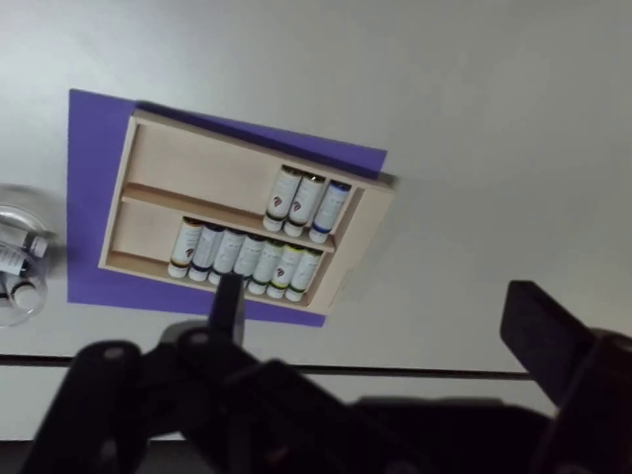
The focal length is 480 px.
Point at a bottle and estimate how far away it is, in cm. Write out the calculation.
Location: (334, 199)
Endpoints: (315, 242), (341, 183)
Size in pixels = sqrt((341 - 315)^2 + (242 - 183)^2) = 64 px
Real size ≈ 7.6 cm
Distance from the camera = focal length * real size / size in pixels = 480 * 7.6 / 64 = 57.0 cm
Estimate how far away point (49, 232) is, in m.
0.525
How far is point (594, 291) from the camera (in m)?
0.706
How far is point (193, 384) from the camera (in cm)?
11.0
